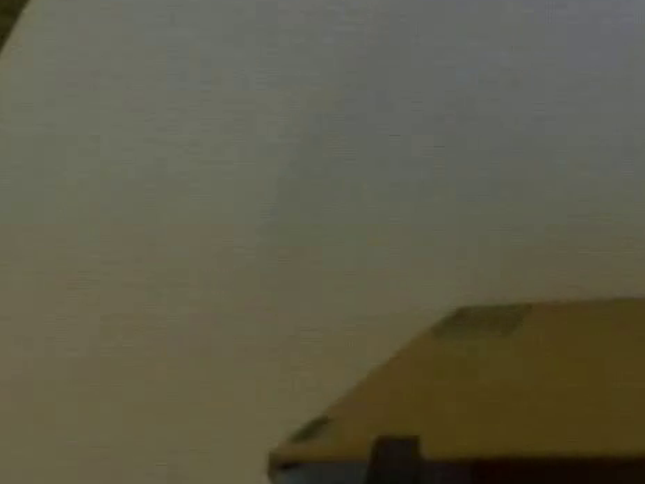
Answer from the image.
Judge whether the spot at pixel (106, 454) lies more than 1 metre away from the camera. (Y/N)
N
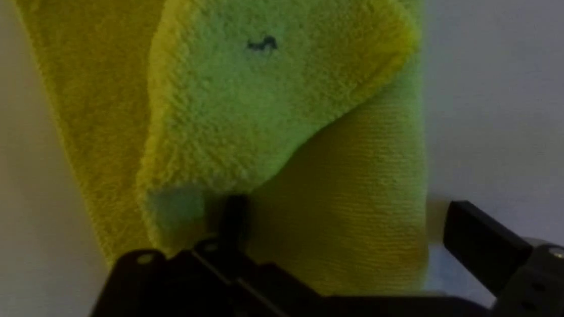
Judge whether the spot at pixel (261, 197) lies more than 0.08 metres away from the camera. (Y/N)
Y
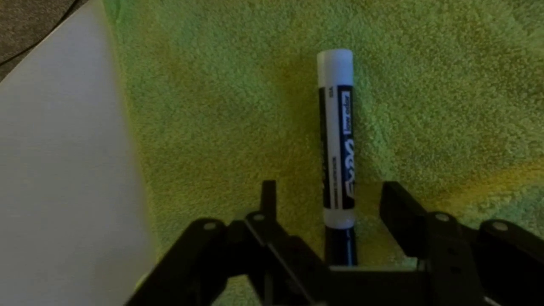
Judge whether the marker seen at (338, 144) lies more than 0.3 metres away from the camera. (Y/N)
N
